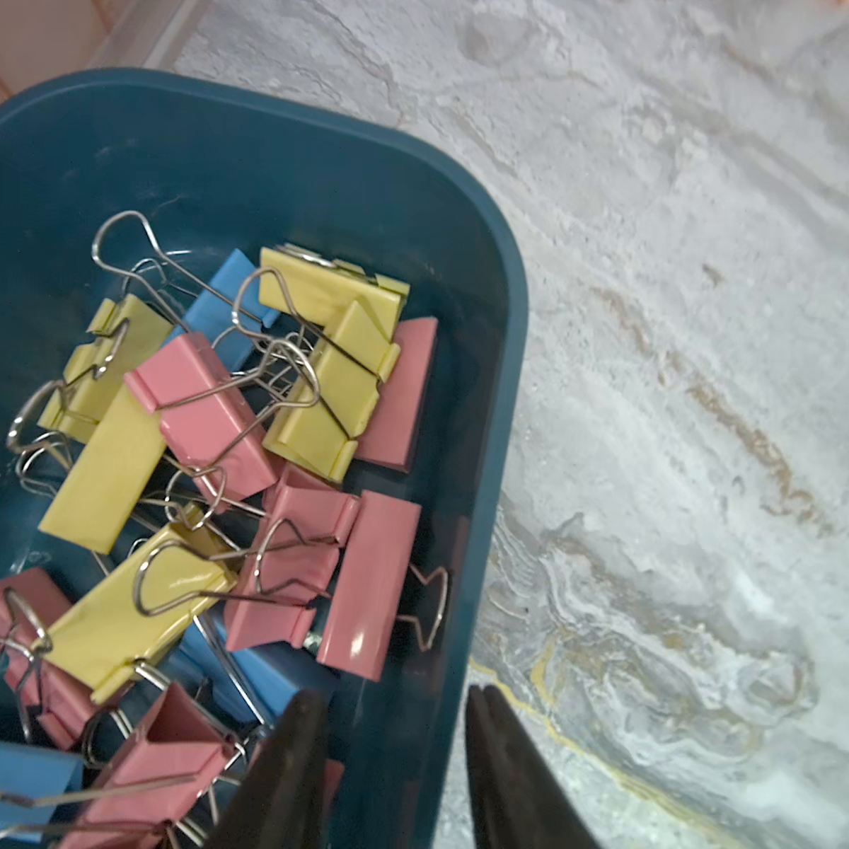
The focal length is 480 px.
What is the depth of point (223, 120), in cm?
13.8
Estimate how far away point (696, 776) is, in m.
0.160
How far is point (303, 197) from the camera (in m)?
0.156
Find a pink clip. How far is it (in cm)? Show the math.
Location: (386, 446)
Endpoints: (381, 465), (410, 320)
Span in the image = sqrt((410 - 381)^2 + (465 - 320)^2) = 148 px
Physical span ≈ 4.8 cm
Distance = focal length * physical span / span in the image = 480 * 4.8 / 148 = 15.6 cm
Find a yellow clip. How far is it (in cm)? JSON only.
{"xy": [89, 393], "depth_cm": 16.7}
